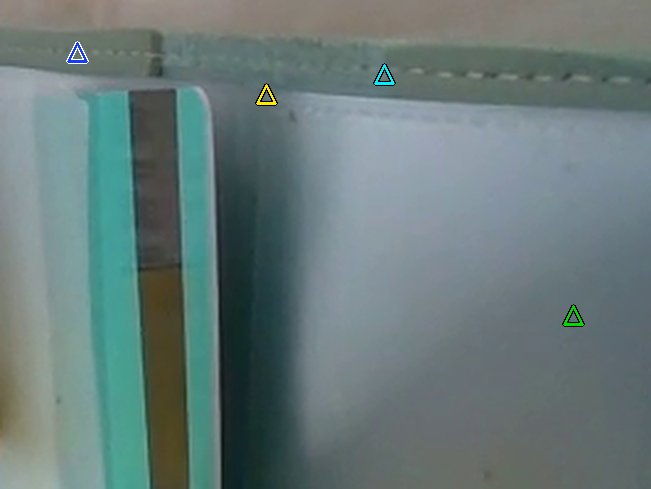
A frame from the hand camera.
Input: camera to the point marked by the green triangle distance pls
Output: 2.9 inches
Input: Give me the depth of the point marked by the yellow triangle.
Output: 4.0 inches
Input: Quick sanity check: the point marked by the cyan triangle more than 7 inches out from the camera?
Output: Nope
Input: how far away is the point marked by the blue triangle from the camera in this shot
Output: 5.3 inches
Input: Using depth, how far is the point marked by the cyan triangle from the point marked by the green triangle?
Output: 1.1 inches
